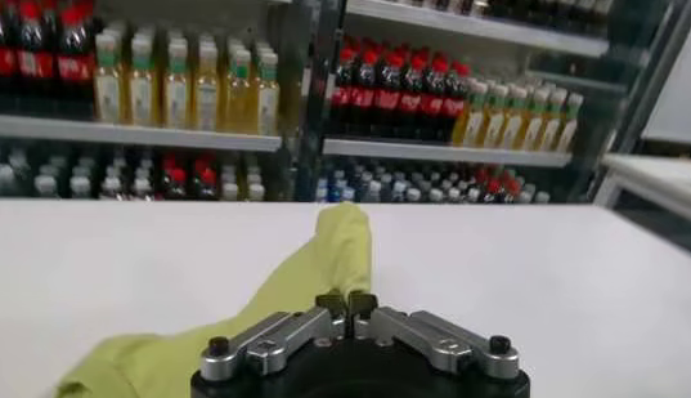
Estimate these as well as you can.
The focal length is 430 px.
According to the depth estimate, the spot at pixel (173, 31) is 1113 mm from the camera.
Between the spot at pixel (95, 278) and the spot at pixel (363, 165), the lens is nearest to the spot at pixel (95, 278).
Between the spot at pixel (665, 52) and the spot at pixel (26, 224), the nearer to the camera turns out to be the spot at pixel (26, 224).
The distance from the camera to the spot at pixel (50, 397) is 278 mm.
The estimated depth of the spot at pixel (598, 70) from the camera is 1368 mm.
